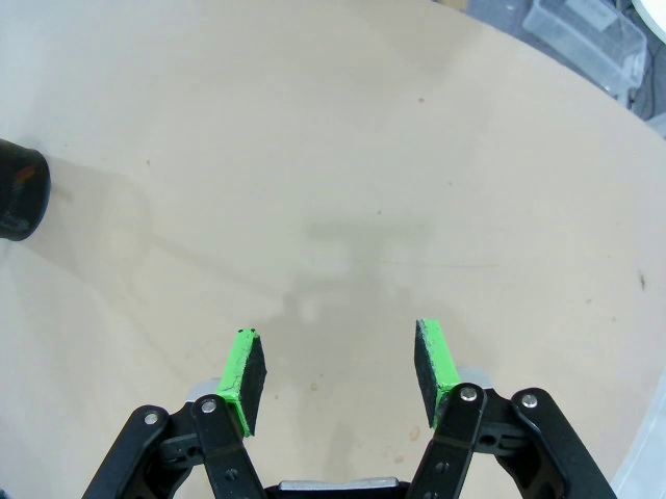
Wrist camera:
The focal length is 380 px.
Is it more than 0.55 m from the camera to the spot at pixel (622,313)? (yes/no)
no
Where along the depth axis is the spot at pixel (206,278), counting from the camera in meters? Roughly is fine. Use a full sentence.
The photo places the spot at pixel (206,278) at a depth of 0.24 m.
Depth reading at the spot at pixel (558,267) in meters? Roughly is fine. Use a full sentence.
In this image, the depth of the spot at pixel (558,267) is roughly 0.24 m.
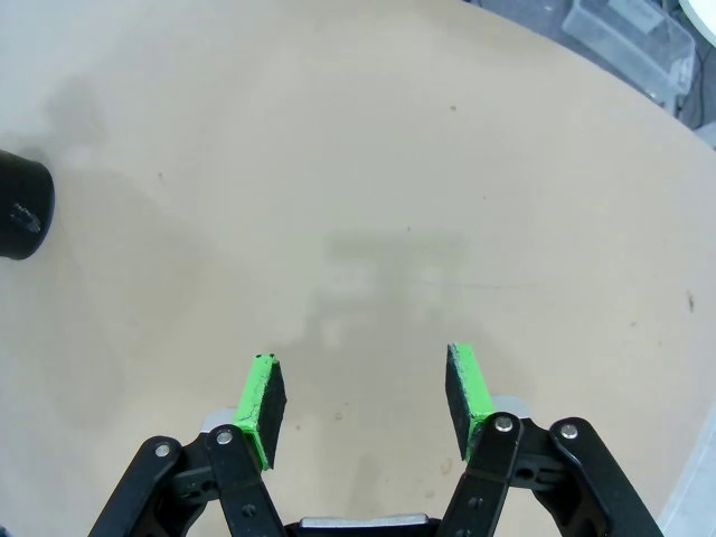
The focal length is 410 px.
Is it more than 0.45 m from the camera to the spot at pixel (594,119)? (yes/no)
no
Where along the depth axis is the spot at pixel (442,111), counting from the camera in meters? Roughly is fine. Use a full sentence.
The photo places the spot at pixel (442,111) at a depth of 0.24 m.
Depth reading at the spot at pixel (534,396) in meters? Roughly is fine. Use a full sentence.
In this image, the depth of the spot at pixel (534,396) is roughly 0.24 m.
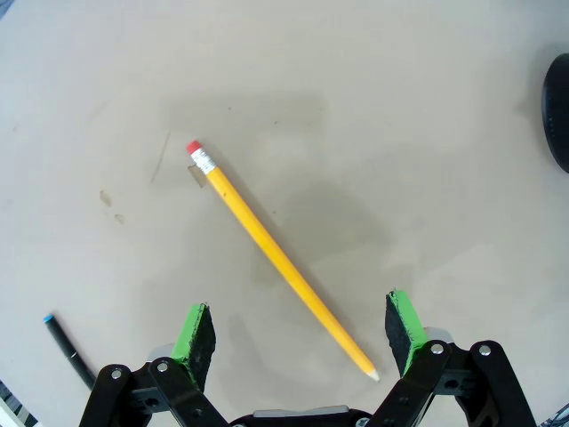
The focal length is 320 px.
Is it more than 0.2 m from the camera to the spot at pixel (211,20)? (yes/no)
no
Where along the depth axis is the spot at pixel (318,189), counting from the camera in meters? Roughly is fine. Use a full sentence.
The photo places the spot at pixel (318,189) at a depth of 0.16 m.
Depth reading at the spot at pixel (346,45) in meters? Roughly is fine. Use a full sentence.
In this image, the depth of the spot at pixel (346,45) is roughly 0.14 m.
